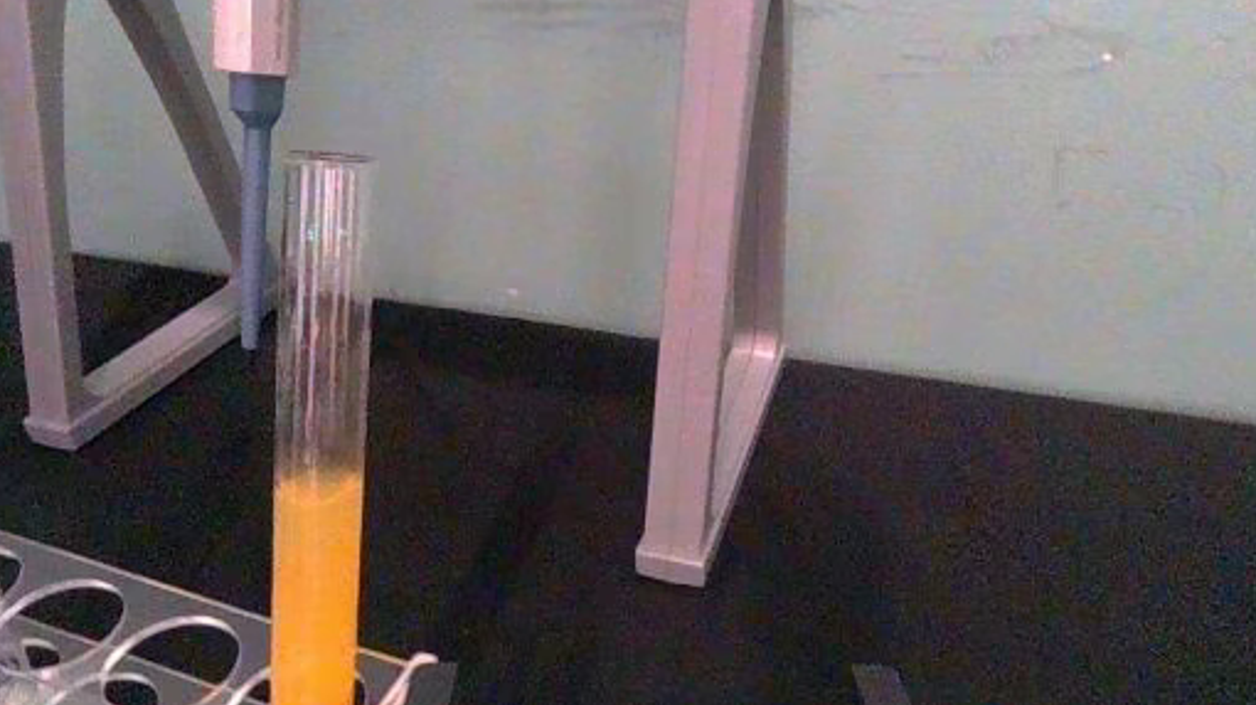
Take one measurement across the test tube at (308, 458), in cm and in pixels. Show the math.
Real span ≈ 1.8 cm
Endpoints: (277, 457), (363, 460)
Span in pixels = √((363 - 277)² + (460 - 457)²) = 86 px
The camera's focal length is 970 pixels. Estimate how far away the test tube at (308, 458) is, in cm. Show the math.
Distance = focal length × real span / span in pixels = 970 × 1.8 / 86 = 20.3 cm
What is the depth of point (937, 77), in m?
0.40
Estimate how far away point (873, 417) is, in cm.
43.2
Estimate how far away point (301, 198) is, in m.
0.19
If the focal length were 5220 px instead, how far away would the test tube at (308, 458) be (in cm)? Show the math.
Distance = focal length × real span / span in pixels = 5220 × 1.8 / 86 = 109.3 cm
